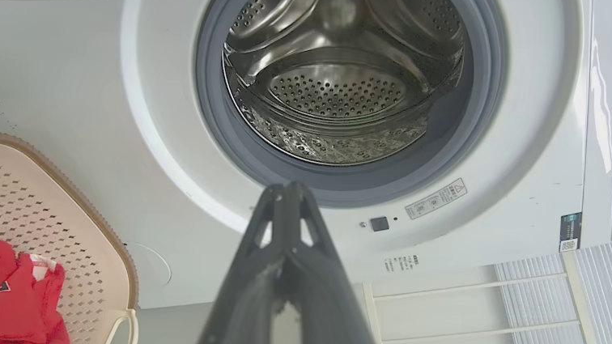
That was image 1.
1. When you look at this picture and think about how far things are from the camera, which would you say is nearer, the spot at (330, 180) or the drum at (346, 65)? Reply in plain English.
Of the drum at (346, 65) and the spot at (330, 180), the one nearer the lens is the spot at (330, 180).
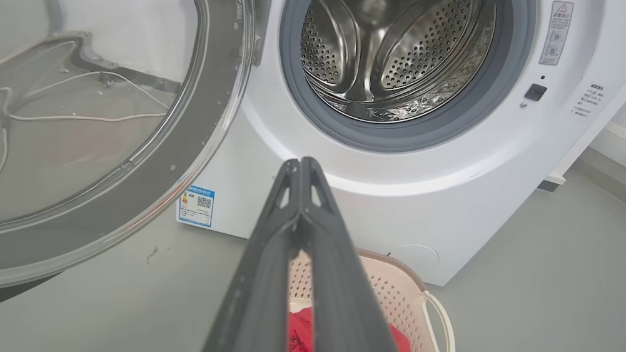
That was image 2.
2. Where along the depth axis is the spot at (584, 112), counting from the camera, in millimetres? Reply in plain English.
From the viewpoint of this photo, the spot at (584, 112) is 433 mm away.
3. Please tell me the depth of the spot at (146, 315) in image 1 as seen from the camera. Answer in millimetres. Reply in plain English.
As far as I can tell, the spot at (146, 315) in image 1 is 765 mm from the camera.
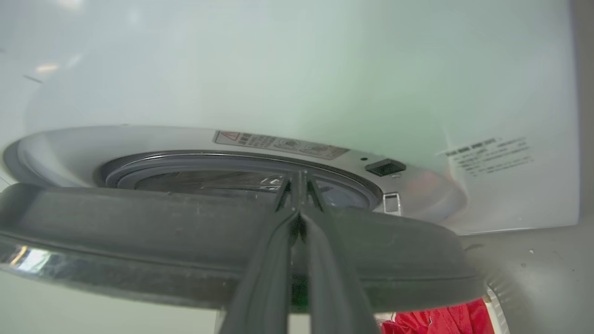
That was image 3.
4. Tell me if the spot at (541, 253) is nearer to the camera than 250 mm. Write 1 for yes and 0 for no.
0
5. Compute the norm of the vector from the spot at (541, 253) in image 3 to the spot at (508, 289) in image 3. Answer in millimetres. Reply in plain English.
The spot at (541, 253) in image 3 and the spot at (508, 289) in image 3 sit about 96 mm from each other.
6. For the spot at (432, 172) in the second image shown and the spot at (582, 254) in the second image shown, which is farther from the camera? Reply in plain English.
Of the spot at (432, 172) in the second image shown and the spot at (582, 254) in the second image shown, the more remote from the camera is the spot at (582, 254) in the second image shown.
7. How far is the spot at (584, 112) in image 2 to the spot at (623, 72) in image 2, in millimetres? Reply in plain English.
As the crow flies, the spot at (584, 112) in image 2 to the spot at (623, 72) in image 2 is 68 mm.
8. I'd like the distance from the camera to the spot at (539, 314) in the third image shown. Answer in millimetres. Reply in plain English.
The spot at (539, 314) in the third image shown sits 393 mm from the camera.
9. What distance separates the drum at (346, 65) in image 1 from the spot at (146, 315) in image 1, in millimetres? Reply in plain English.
Measured in 3D, the distance from the drum at (346, 65) in image 1 to the spot at (146, 315) in image 1 is 630 mm.
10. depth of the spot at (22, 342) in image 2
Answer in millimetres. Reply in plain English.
Along the camera's viewing axis, the spot at (22, 342) in image 2 is 464 mm out.
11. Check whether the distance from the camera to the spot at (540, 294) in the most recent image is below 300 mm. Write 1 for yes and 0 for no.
0
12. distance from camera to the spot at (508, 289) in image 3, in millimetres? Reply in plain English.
Along the camera's viewing axis, the spot at (508, 289) in image 3 is 440 mm out.
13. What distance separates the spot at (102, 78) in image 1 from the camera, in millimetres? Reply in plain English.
The spot at (102, 78) in image 1 lies at roughly 462 mm from the camera.
